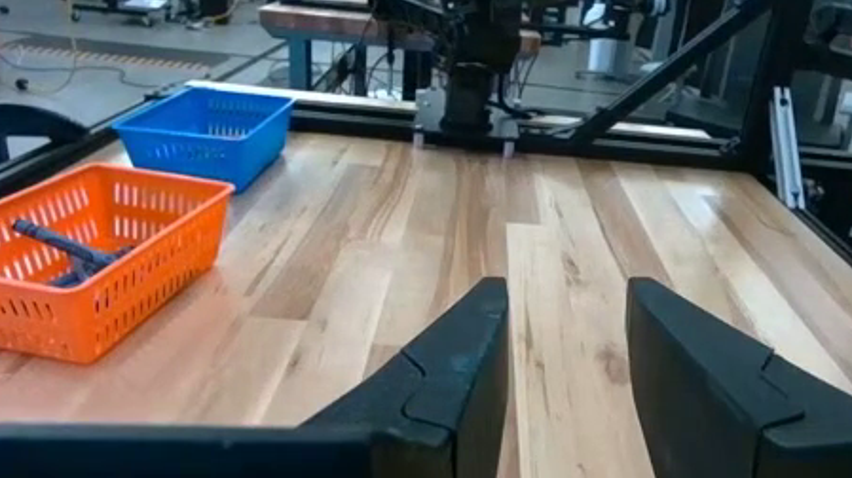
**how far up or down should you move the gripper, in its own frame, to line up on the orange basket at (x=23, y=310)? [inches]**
4.1 inches down

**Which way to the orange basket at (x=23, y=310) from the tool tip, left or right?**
left

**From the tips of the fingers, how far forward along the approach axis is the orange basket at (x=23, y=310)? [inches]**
7.0 inches

